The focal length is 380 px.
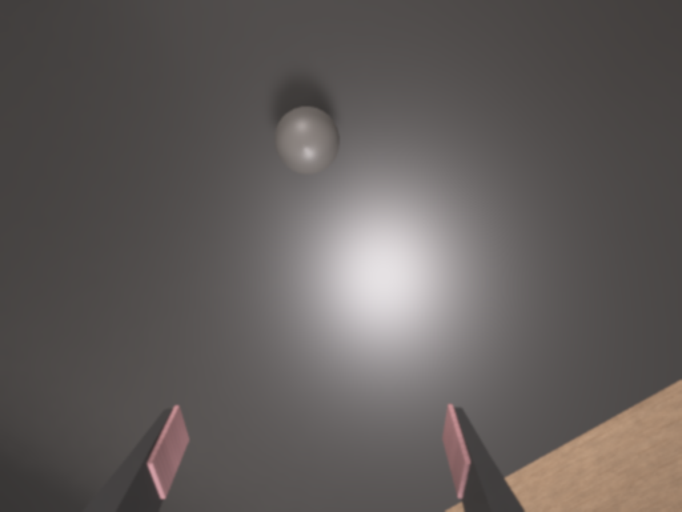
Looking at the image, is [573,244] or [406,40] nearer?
[406,40]

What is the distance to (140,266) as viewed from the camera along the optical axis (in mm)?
418

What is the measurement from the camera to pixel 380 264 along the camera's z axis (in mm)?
415

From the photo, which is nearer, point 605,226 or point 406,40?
point 406,40

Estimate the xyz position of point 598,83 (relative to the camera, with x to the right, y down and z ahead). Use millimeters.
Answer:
(230, -154, 338)

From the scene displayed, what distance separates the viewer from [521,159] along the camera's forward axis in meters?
0.366

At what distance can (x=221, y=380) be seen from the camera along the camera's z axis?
48.6 centimetres

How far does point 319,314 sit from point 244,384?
0.480ft

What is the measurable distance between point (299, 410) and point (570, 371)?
13.78 inches

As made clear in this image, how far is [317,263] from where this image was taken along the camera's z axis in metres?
0.415

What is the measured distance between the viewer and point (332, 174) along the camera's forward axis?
374 millimetres

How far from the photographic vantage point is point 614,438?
1707 millimetres

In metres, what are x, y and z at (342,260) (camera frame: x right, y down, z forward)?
(0.002, 0.005, 0.413)

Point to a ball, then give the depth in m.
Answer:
[307,140], 0.306 m

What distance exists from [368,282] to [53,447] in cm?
51.4

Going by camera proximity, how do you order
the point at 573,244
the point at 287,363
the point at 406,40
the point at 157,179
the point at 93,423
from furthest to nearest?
the point at 93,423 → the point at 287,363 → the point at 573,244 → the point at 157,179 → the point at 406,40

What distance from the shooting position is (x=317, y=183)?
37.8 centimetres

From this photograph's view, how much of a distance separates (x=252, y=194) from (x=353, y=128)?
11.9 centimetres
